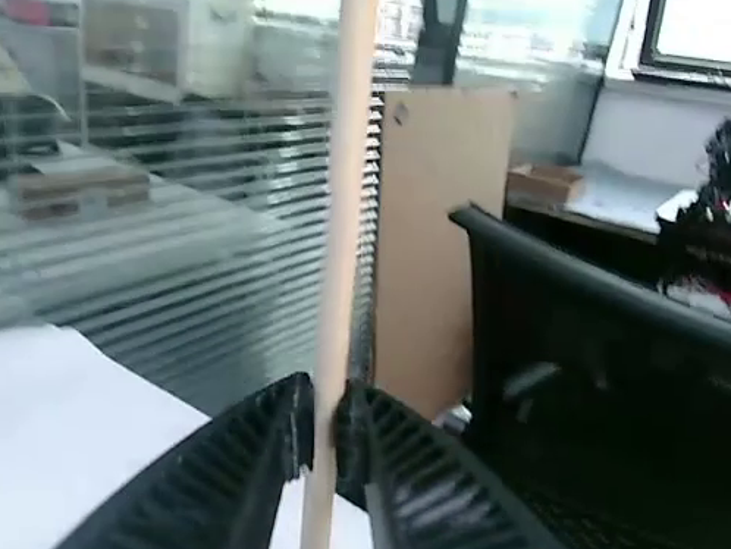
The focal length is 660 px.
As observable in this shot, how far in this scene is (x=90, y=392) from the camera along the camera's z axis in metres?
0.575

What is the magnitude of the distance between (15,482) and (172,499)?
1.477 ft

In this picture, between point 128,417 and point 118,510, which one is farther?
point 128,417

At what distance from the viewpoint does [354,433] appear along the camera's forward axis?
11.7cm

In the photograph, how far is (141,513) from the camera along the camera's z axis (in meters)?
0.091

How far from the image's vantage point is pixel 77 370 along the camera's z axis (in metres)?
0.603

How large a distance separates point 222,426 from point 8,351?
594 mm

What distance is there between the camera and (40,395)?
561 millimetres

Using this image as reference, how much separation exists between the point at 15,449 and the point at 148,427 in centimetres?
9.8

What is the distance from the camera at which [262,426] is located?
11.4 centimetres

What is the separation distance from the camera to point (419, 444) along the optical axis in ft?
0.355

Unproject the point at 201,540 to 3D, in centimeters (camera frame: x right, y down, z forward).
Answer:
(-2.2, 3.5, 8.7)

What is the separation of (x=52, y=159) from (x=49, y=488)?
35.5cm

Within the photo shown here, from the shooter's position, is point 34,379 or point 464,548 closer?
point 464,548

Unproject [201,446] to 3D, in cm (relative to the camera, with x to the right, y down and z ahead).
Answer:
(-2.6, 2.8, 10.6)

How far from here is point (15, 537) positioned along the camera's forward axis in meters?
0.424
